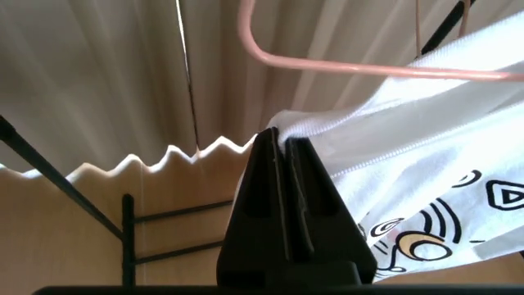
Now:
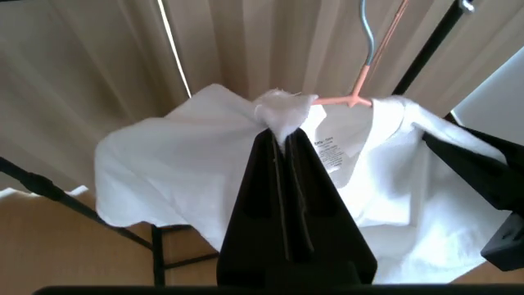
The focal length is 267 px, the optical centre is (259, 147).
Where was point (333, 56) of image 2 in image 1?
[348, 20]
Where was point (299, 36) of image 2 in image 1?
out of view
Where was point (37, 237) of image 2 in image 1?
out of view
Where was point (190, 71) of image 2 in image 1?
[190, 16]
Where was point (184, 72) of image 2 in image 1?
[183, 16]
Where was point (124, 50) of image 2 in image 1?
out of view
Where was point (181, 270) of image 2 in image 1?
[156, 265]
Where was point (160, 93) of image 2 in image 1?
[150, 43]
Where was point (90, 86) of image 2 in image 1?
[64, 17]
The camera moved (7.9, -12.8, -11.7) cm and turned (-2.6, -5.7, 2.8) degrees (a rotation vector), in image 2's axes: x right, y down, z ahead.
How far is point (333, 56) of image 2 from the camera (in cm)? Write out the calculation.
In image 1: (348, 20)
Lens distortion: small
Corrected for the turn = (348, 20) rotated by (2.6, 5.7, -2.8) degrees = (374, -6)
Parallax in y = -6 - 56 = -62 px
Pixels from centre = -6 - 147 = -153 px
Depth = (focal length * move down - pixels from centre * move ahead) / parallax = (267 * (-12.8) - (-153) * (-11.7)) / (-62) = (-3417.6 - 1790.1) / (-62) = -5207.7 / (-62) = 84.0 cm
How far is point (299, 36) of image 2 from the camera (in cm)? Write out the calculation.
In image 1: out of view, so can't triangulate
Estimated depth ≈ 74.6 cm
